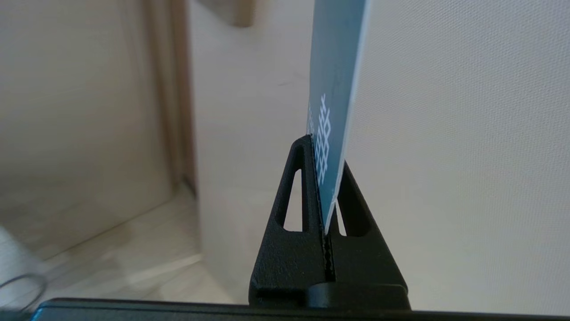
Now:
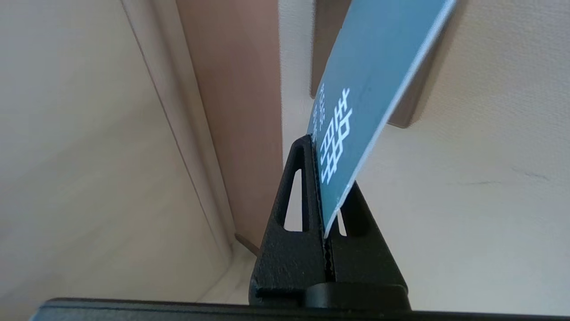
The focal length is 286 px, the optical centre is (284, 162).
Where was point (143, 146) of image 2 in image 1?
[96, 57]
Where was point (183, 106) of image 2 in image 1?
[141, 36]
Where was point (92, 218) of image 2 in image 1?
[36, 102]
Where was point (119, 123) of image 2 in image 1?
[76, 28]
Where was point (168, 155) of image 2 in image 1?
[119, 74]
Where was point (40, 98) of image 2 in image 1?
out of view
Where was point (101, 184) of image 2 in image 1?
[50, 76]
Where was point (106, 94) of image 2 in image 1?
out of view
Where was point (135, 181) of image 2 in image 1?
[83, 85]
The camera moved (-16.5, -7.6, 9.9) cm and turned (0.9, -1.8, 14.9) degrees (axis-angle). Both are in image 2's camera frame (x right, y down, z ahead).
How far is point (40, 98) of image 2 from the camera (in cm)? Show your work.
Same point in image 1: out of view, so can't triangulate
Depth by eye ≈ 35.2 cm
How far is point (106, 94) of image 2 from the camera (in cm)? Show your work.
Same point in image 1: out of view, so can't triangulate
Depth by eye ≈ 41.5 cm
